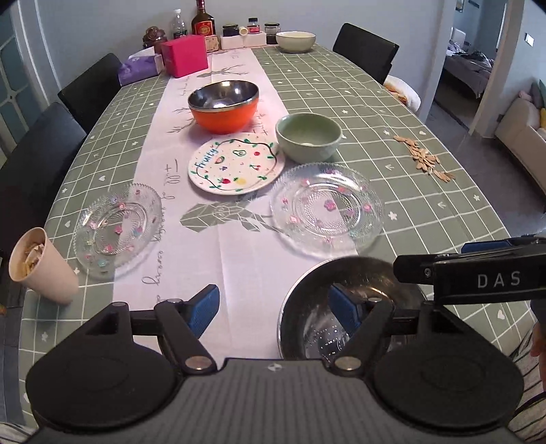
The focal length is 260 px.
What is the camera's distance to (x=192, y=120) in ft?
1.574

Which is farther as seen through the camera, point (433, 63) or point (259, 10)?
point (433, 63)

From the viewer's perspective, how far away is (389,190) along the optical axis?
35.2cm

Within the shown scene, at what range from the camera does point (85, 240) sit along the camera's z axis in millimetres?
294

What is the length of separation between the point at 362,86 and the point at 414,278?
0.608 metres

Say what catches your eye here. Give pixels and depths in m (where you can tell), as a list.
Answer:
- steel bowl (312, 313): 0.204 m
- painted plate (235, 163): 0.381 m
- orange bowl (224, 105)
- bottle (203, 20): 0.757 m
- paper cup (41, 268)
- big glass plate (327, 208)

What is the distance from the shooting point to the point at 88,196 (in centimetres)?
35.9

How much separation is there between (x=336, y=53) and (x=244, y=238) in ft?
2.967

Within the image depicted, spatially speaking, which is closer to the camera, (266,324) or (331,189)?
(266,324)

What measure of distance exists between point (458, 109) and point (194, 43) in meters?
2.954

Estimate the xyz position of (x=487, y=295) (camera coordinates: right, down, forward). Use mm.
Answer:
(113, 36, 95)

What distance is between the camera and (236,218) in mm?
323

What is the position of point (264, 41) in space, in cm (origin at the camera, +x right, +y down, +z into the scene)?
(-4.0, -78.0, 85.9)

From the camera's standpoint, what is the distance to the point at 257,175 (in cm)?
36.5

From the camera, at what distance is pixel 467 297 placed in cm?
10.4

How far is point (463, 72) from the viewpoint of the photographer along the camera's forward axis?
2.227 meters

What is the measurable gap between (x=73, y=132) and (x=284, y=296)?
25.27 inches

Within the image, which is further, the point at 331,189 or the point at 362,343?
the point at 331,189
